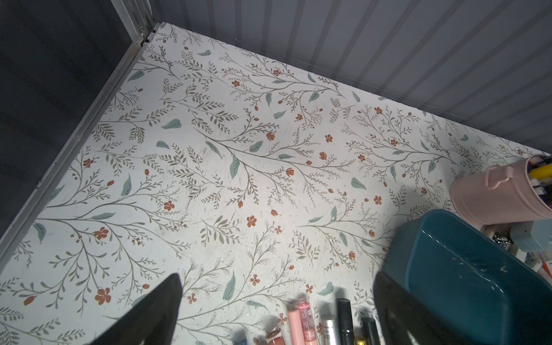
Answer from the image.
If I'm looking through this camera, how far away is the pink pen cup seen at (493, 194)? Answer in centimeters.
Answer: 32.3
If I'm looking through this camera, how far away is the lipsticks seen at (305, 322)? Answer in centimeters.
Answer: 26.7
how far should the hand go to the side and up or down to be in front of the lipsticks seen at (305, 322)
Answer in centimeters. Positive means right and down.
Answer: (4.0, 20.6)
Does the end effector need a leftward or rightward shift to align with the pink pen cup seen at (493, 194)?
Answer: right
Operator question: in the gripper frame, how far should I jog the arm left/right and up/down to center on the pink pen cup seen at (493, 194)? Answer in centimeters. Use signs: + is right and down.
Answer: (36.3, 8.9)
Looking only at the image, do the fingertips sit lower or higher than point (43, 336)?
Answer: higher
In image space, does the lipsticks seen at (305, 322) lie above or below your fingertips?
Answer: below
